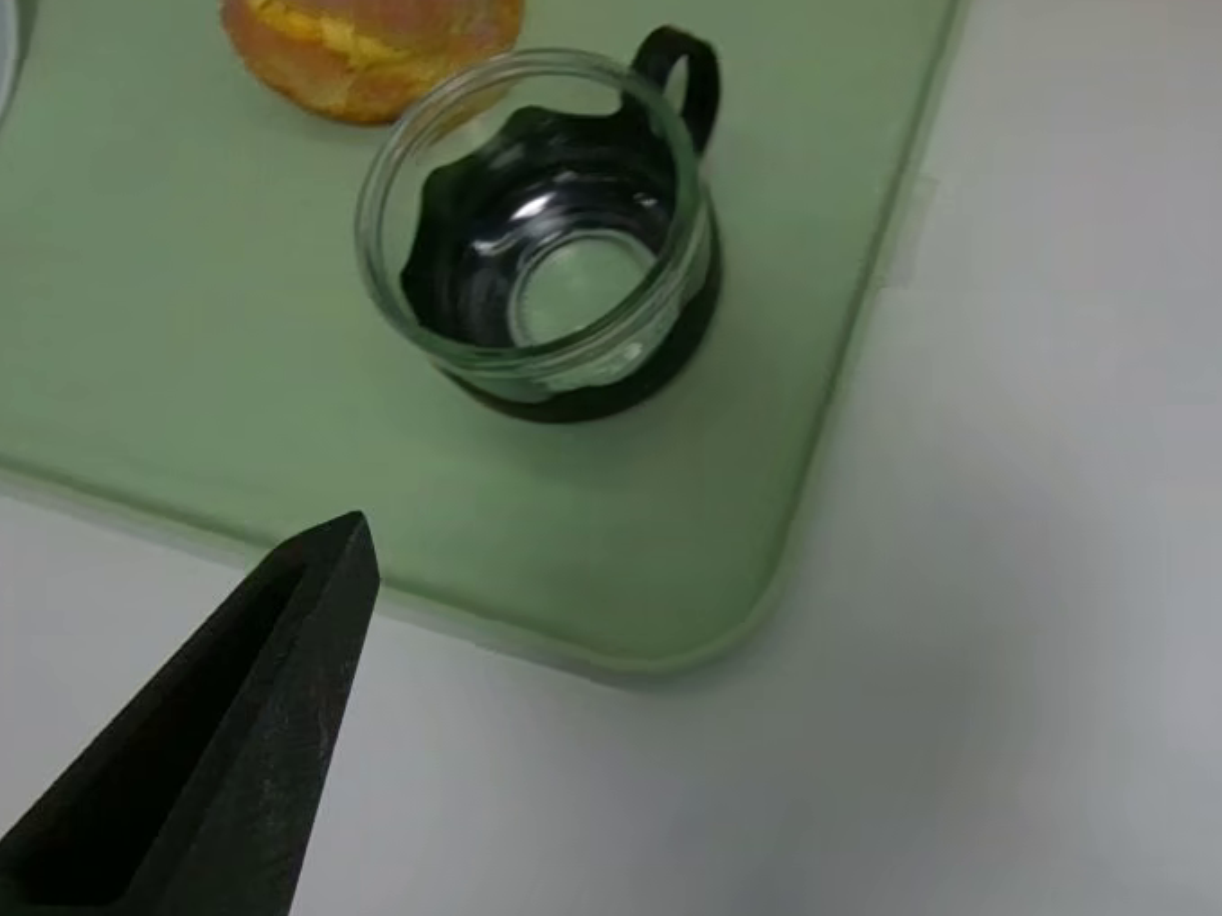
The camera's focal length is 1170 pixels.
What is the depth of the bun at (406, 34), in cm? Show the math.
Real span ≈ 7.3 cm
Edge pixels: (229, 34), (515, 34)
Apparent span = 515 - 229 = 286 px
Distance from the camera = focal length * real span / apparent span = 1170 * 7.3 / 286 = 29.9 cm
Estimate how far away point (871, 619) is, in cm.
26.9
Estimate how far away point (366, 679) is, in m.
0.29
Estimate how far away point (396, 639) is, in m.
0.29
